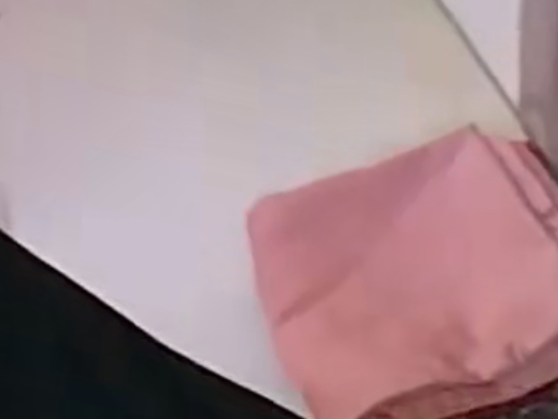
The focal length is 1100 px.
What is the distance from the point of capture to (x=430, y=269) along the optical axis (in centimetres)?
85.5

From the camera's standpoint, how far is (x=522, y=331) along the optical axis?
0.799m

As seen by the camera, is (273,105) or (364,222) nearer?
(364,222)

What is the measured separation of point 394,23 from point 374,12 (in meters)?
0.028

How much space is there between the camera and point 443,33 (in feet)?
4.005

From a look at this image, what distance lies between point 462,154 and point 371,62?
1.305 ft

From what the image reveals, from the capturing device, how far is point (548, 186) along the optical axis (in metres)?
0.878

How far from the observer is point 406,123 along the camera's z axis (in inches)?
50.06

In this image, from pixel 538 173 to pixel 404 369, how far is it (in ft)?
0.710

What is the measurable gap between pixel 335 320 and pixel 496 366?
0.132 metres

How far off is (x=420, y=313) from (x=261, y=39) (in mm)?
644

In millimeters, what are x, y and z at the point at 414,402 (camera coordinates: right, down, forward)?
(97, 139, 780)

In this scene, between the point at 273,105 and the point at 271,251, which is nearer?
the point at 271,251

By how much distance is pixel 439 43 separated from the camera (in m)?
1.223

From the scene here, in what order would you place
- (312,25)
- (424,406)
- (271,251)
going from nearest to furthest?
(424,406) → (271,251) → (312,25)

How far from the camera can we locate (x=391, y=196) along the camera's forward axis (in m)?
0.913

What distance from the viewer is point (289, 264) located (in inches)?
34.78

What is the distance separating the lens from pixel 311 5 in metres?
1.323

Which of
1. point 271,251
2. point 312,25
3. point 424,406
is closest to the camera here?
point 424,406

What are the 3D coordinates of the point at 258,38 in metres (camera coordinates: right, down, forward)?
(-0.023, -0.210, 1.391)

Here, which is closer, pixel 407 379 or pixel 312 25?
pixel 407 379

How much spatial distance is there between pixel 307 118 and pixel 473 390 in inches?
25.63

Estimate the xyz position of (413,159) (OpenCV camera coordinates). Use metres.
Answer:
(0.115, -0.043, 0.937)
